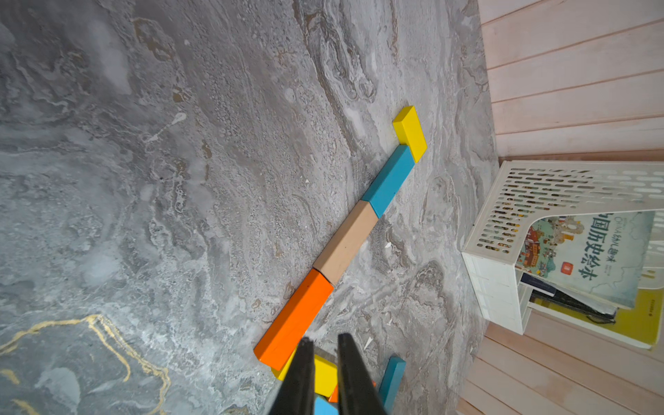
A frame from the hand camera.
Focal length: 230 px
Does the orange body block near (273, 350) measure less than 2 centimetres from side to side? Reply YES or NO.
NO
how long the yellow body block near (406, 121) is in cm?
6.3 centimetres
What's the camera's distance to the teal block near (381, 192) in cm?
27.0 centimetres
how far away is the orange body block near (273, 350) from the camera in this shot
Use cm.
20.9 centimetres
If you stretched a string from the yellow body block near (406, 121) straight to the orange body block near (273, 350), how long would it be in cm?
27.2 centimetres
